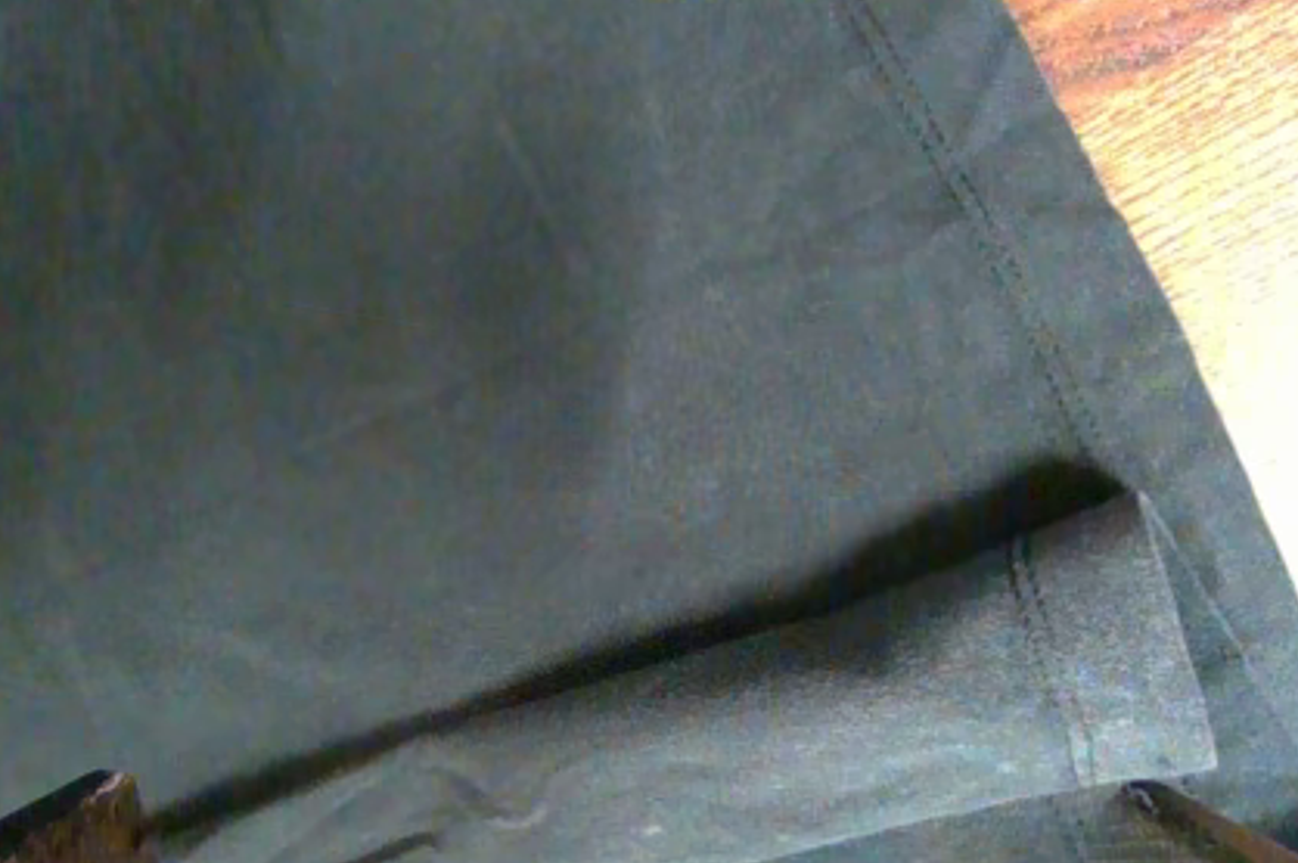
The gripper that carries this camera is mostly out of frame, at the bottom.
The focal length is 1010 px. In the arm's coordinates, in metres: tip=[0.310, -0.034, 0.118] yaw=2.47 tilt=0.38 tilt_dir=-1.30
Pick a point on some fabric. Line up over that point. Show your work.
Fabric: pixel (420, 389)
Spot straight below the gripper: (811, 506)
Offset right in the picture ≈ -0.093 m
Offset up in the picture ≈ 0.021 m
Picture right, in the arm's axes = (cos(yaw), sin(yaw)) = (cos(2.47), sin(2.47)) = (-0.783, 0.622)
Picture up, in the arm's axes = (-sin(yaw), cos(yaw)) = (-0.622, -0.783)
Move = offset right × picture right + offset up × picture up = -0.093 × (-0.783, 0.622) + 0.021 × (-0.622, -0.783) = (0.060, -0.074) m
Goal = tip + move = (0.310, -0.034) + (0.060, -0.074) = (0.370, -0.108) m
Distance to move = √(0.060² + (-0.074)²) = 0.095 m
Lined up before the move (within 0.02 m)? 0.095 ≥ 0.02, so no
